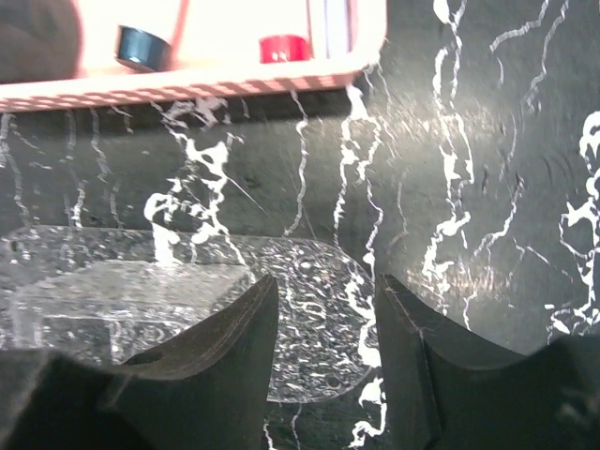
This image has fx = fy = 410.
**I want to know how far the spot at x=107, y=123 is from the spot at x=325, y=162. Answer in inches.**
5.9 inches

**need distance the spot at x=351, y=84 to the spot at x=397, y=171
Answer in inches.**
2.4 inches

**What's the as-the-crow-flies distance from the spot at x=532, y=322 to the spot at x=429, y=196? Answer in inches.**
4.4 inches

